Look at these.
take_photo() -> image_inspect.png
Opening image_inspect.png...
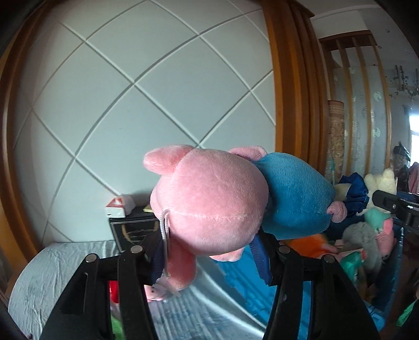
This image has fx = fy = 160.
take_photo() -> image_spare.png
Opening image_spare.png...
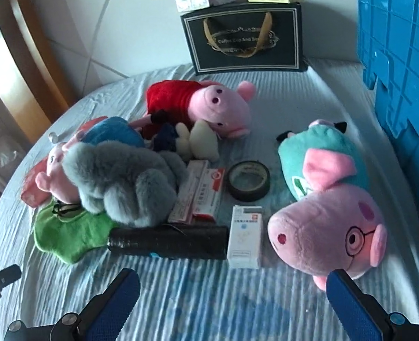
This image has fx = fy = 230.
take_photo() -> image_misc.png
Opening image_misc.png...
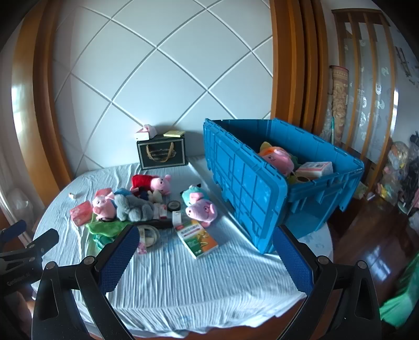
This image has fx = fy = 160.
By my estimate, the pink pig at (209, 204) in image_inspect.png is 0.085 metres from the camera.
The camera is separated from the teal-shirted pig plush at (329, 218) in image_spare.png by 0.142 metres.
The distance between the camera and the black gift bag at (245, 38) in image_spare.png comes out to 0.456 metres.
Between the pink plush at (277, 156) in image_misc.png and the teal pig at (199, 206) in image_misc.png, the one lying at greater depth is the teal pig.
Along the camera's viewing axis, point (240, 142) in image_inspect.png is 0.807 metres out.
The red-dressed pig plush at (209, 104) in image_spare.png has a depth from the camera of 0.278 metres.
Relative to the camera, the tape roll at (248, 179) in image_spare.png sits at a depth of 0.277 metres.
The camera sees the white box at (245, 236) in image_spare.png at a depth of 0.208 metres.
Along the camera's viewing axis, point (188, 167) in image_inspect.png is 0.095 metres out.
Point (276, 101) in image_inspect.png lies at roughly 0.746 metres from the camera.
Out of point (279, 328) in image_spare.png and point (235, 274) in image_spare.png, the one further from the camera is point (235, 274) in image_spare.png.
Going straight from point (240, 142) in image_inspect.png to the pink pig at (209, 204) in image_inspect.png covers 0.765 metres.
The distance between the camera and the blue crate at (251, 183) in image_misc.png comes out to 0.358 metres.
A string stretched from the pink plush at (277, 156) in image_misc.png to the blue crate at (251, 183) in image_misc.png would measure 0.120 metres.
